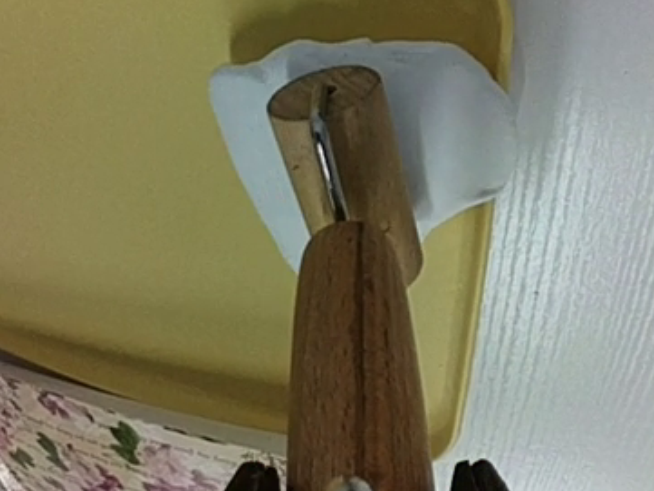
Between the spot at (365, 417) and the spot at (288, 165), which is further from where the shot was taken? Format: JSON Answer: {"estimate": "spot at (288, 165)"}
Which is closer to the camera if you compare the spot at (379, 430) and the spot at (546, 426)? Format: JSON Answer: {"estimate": "spot at (379, 430)"}
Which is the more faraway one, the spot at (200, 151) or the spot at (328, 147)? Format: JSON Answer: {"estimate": "spot at (200, 151)"}
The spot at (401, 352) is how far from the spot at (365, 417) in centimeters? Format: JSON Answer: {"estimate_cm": 1.8}
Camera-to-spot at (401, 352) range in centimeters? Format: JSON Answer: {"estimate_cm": 11.4}
